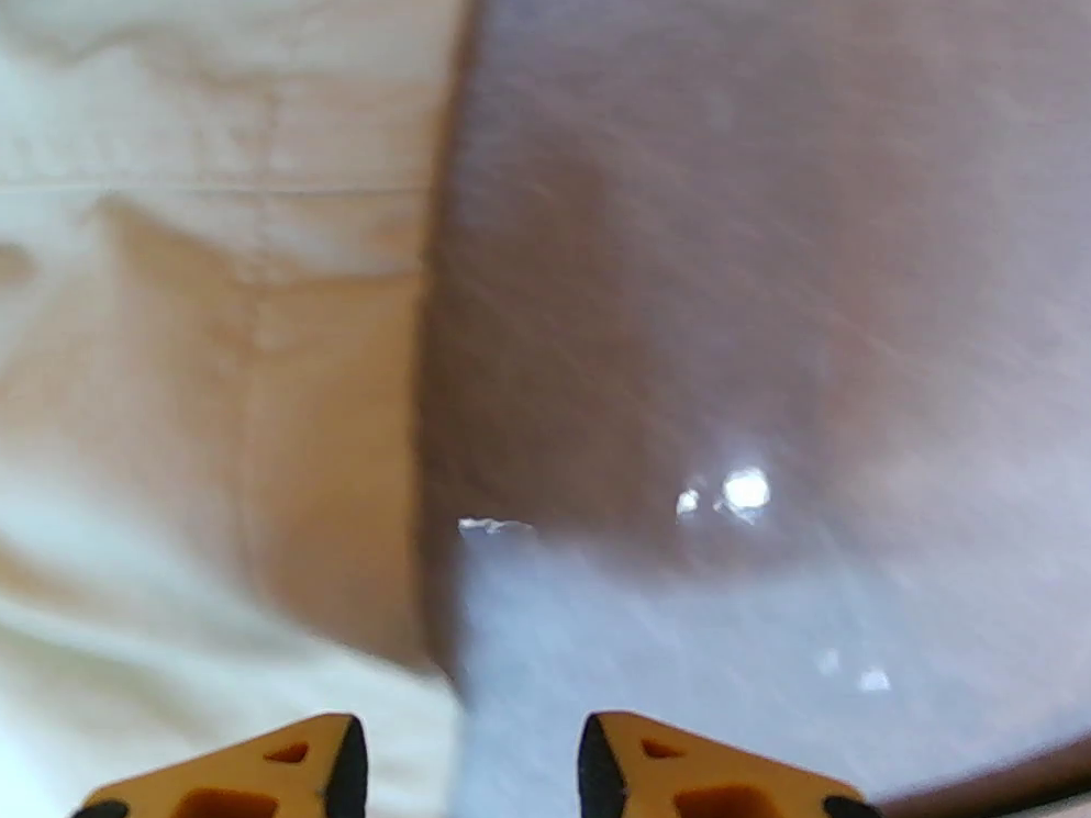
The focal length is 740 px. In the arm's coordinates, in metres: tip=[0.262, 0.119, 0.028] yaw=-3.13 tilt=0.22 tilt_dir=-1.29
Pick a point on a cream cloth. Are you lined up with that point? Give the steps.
Cream cloth: pixel (82, 312)
Going straight down, the gripper lands at: (475, 618)
Offset right in the picture ≈ -0.059 m
Offset up in the picture ≈ 0.050 m
Picture right, in the arm's axes = (cos(yaw), sin(yaw)) = (cos(-3.13), sin(-3.13)) = (-1.000, -0.012)
Picture up, in the arm's axes = (-sin(yaw), cos(yaw)) = (0.012, -1.000)
Move = offset right × picture right + offset up × picture up = -0.059 × (-1.000, -0.012) + 0.050 × (0.012, -1.000) = (0.060, -0.049) m
New position = tip + move = (0.262, 0.119) + (0.060, -0.049) = (0.322, 0.070) m
Distance to move = √(0.060² + (-0.049)²) = 0.077 m
Lined up (within 0.02 m)? 0.077 ≥ 0.02, so no
